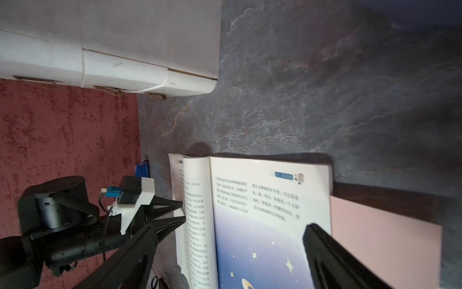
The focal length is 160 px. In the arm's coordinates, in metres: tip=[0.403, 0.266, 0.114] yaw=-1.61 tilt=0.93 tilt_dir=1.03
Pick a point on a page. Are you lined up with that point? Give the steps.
Page: pixel (272, 197)
Where the gripper would land if it went straight down: (305, 193)
Offset right in the image ≈ -0.037 m
Offset up in the image ≈ -0.014 m
Image right, in the arm's axes = (cos(yaw), sin(yaw)) = (cos(-1.61), sin(-1.61)) = (-0.039, -0.999)
Image up, in the arm's axes = (-sin(yaw), cos(yaw)) = (0.999, -0.039)
Move = offset right · image right + offset up · image up = -0.037 · (-0.039, -0.999) + (-0.014) · (0.999, -0.039) = (-0.013, 0.038) m
New position = tip + move = (0.403, 0.266) + (-0.013, 0.038) = (0.390, 0.304) m
Distance to move = √((-0.013)² + 0.038²) = 0.040 m
Lined up (within 0.02 m)? 0.040 ≥ 0.02, so no
